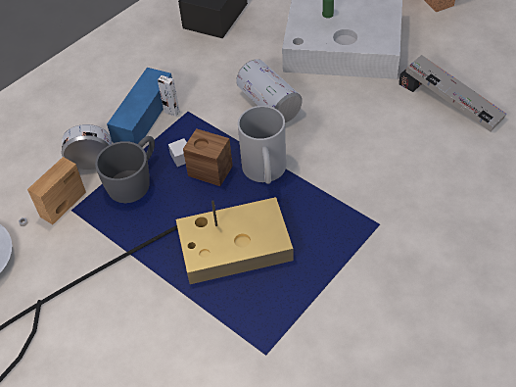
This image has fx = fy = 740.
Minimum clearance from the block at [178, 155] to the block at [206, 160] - 0.7 cm
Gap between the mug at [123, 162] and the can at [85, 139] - 1.3 cm
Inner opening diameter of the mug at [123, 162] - 7.7 cm
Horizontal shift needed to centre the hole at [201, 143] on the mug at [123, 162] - 13.5 cm
